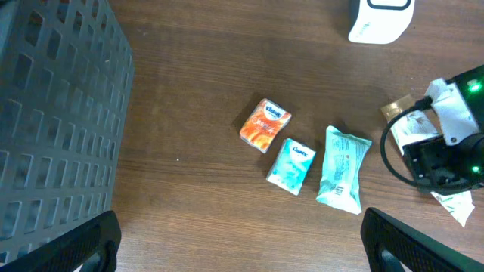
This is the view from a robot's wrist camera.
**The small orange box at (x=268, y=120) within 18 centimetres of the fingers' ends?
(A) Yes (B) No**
(B)

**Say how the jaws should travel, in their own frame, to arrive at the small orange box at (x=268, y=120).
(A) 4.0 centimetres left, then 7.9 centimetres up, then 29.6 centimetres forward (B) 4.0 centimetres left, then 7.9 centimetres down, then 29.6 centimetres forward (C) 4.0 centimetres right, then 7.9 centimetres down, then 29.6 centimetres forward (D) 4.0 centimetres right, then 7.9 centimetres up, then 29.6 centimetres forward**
(C)

